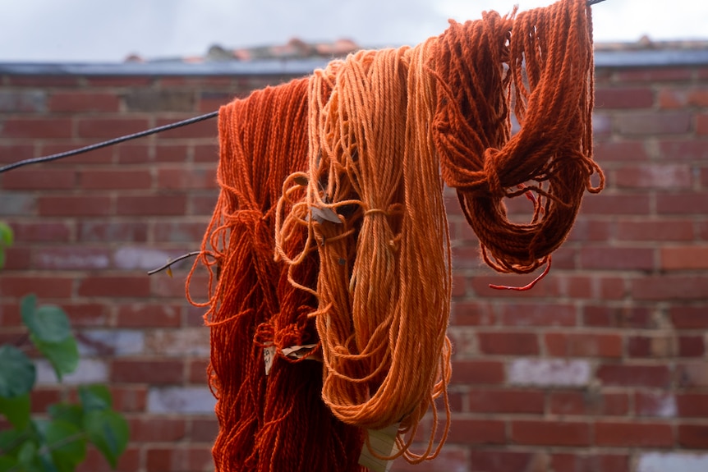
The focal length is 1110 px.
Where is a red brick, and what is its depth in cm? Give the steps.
Location: (633, 434)
Endpoints: (595, 433), (673, 436)
Apparent size = √((673 − 595)² + (436 − 433)²) = 78 px
Physical size ≈ 22.5 cm
Distance from the camera = focal length × physical size / apparent size = 1110 × 22.5 / 78 = 320.2 cm
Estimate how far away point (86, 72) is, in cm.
351.2
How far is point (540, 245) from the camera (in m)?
2.091
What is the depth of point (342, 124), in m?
2.202
